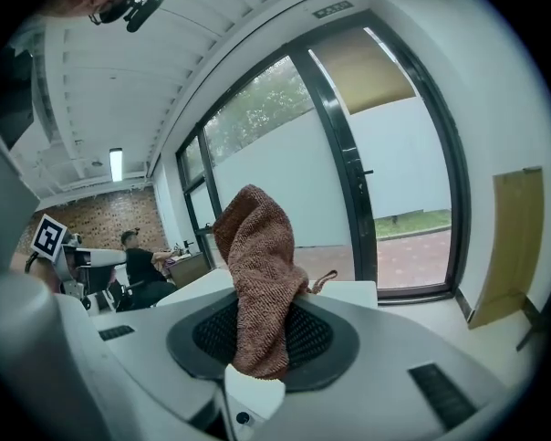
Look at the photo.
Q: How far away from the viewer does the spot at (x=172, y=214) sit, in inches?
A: Roughly 81.2 in.
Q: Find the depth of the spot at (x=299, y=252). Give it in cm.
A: It's 134.3 cm away.
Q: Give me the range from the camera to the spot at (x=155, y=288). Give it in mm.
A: I'd estimate 1086 mm.
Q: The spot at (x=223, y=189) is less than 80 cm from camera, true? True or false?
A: False
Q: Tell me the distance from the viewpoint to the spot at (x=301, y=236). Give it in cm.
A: About 128.3 cm.
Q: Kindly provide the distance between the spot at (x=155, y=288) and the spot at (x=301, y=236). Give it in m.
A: Close to 1.643 m.
